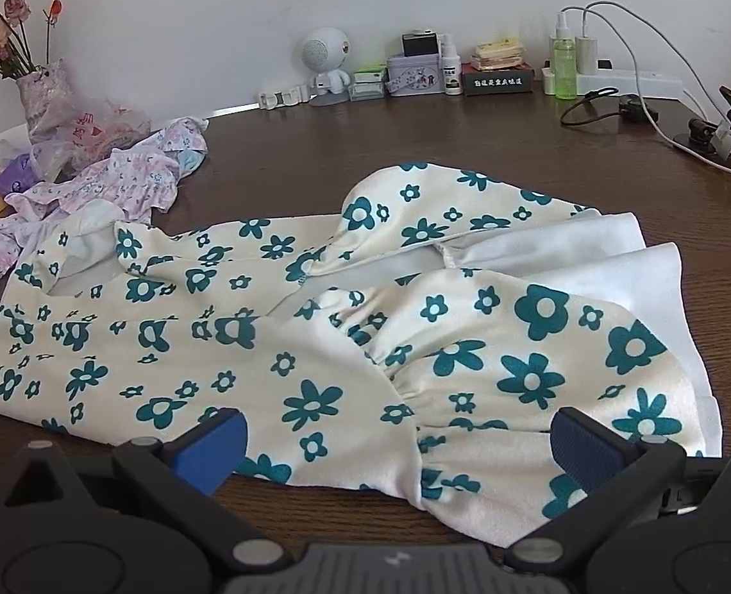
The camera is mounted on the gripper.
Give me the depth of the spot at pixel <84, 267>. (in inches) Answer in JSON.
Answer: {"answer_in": 15.9}
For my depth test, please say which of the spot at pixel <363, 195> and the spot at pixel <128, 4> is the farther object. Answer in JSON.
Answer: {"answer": "spot at pixel <128, 4>"}
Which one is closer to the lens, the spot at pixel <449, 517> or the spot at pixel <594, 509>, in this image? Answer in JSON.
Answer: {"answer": "spot at pixel <594, 509>"}
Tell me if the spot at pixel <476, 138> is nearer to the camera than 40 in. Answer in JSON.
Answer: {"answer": true}
